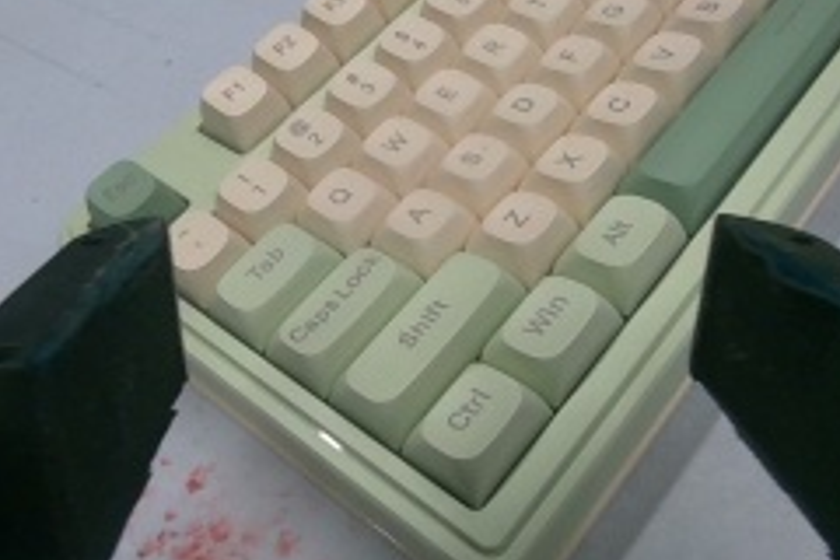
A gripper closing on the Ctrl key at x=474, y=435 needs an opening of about 16 mm.
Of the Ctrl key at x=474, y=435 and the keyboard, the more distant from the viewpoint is the keyboard.
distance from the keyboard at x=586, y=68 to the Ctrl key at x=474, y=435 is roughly 94 mm
